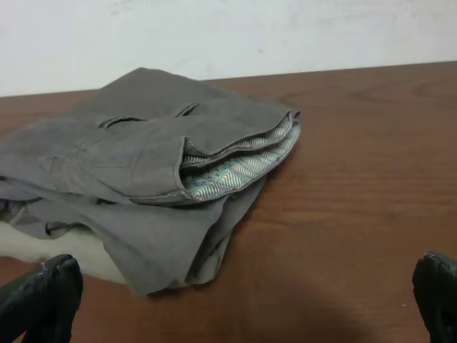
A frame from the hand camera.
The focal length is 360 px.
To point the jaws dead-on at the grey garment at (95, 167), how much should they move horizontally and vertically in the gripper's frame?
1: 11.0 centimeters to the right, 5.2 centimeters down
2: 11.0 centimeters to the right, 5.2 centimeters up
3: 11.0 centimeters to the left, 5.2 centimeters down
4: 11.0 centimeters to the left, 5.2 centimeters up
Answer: 3
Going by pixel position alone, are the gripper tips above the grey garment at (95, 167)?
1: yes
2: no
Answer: 2
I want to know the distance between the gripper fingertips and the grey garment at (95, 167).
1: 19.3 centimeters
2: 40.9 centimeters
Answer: 1
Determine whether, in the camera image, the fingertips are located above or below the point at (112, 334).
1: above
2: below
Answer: 1
